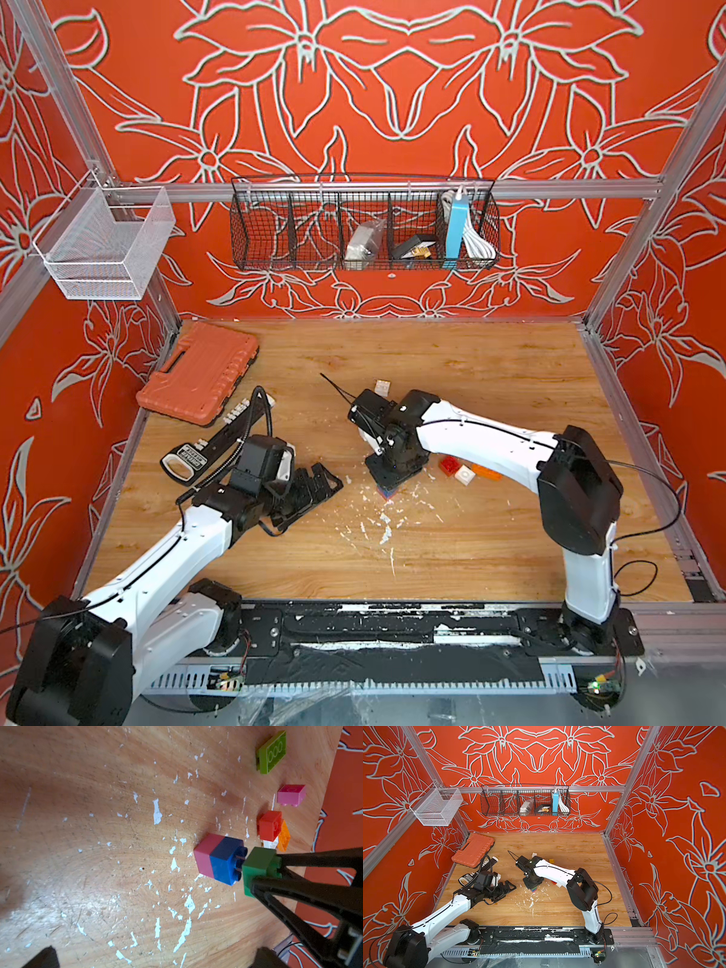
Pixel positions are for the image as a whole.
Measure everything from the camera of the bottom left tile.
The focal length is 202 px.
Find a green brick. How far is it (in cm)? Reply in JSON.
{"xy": [259, 868], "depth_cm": 17.0}
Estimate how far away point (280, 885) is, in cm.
15.7
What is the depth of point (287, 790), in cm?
33.3
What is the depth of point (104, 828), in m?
0.138
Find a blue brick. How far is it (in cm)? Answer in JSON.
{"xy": [226, 863], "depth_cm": 18.4}
